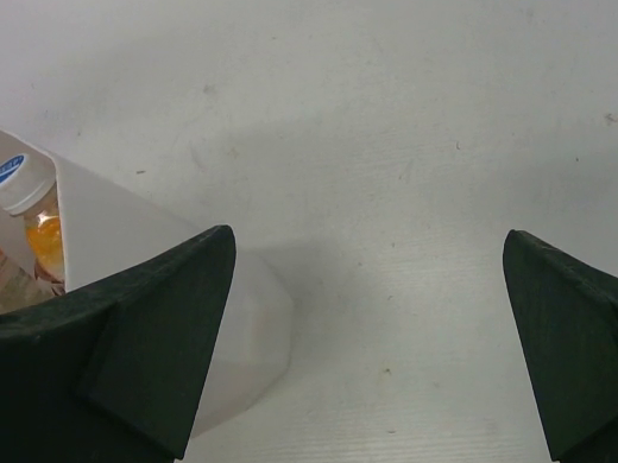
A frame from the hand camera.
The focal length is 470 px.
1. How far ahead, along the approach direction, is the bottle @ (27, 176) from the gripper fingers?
8.1 cm
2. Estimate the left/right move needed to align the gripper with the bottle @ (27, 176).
Left 18.6 cm
